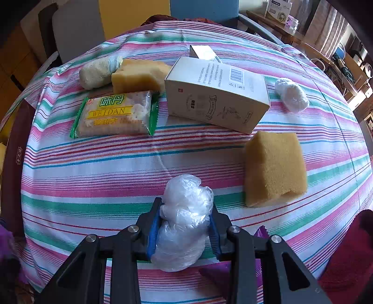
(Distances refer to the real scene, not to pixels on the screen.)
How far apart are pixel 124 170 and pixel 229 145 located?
109 millimetres

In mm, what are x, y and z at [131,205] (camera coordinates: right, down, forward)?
(-48, 38, 122)

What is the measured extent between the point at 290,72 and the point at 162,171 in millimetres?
345

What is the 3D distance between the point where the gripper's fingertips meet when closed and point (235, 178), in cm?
5.3

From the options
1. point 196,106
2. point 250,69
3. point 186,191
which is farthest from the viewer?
point 250,69

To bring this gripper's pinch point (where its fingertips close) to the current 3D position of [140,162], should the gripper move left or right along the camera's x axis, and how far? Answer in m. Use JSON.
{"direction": "left", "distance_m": 0.043}

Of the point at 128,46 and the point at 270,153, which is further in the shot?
the point at 128,46

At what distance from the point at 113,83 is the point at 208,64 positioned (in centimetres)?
11.1

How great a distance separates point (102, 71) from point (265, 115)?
231 millimetres

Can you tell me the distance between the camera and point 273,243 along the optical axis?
60 millimetres

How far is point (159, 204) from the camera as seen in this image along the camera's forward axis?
105mm

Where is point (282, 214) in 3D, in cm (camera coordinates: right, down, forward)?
(10.2, 5.3, 11.6)

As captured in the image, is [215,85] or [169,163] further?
[169,163]

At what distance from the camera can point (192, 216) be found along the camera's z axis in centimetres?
9.1

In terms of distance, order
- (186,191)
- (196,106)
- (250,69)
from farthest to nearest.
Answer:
(250,69), (196,106), (186,191)

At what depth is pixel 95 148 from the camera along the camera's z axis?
14.1 cm

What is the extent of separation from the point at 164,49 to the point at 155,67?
0.120 m

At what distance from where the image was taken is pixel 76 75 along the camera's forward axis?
0.197m

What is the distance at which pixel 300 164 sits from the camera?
0.324ft

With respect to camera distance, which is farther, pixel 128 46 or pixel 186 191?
pixel 128 46

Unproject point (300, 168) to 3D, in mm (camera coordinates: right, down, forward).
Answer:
(106, 5, 97)

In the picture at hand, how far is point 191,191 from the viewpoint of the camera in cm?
9.6

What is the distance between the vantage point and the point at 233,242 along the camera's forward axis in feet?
0.231

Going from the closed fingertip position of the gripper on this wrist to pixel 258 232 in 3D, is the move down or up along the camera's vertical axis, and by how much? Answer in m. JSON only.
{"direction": "down", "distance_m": 0.030}

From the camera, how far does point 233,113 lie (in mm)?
127

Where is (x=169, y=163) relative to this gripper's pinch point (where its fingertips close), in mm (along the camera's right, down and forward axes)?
(-15, -36, 7)

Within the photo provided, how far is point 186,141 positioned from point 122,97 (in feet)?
0.297
